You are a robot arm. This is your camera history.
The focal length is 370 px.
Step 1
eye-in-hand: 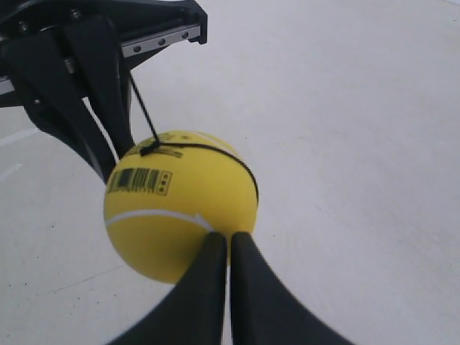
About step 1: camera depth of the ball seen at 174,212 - 11.8 cm
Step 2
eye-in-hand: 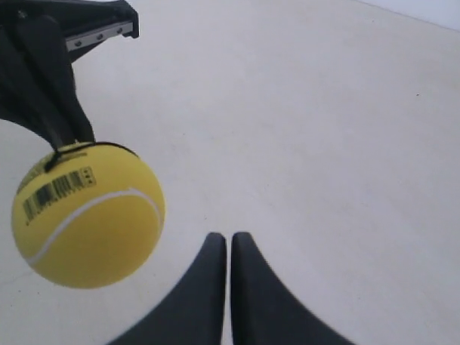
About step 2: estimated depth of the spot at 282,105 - 42.8 cm
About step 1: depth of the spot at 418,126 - 35.1 cm
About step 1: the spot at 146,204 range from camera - 12.0 cm
